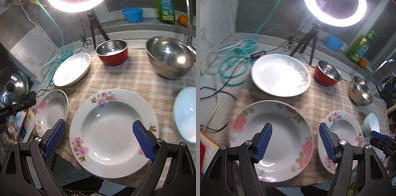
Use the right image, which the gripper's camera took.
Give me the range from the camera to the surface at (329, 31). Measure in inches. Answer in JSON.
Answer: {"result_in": 18.3}
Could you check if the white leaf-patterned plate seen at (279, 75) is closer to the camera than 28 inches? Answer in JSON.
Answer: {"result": true}
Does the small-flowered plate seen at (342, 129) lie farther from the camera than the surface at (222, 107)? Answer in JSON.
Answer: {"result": true}
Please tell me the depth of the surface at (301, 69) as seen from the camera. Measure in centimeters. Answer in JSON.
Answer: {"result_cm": 31.5}
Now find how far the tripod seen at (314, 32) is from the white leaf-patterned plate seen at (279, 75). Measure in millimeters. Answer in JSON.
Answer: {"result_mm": 233}
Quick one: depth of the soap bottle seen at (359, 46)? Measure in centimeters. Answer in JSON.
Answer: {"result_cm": 41.1}
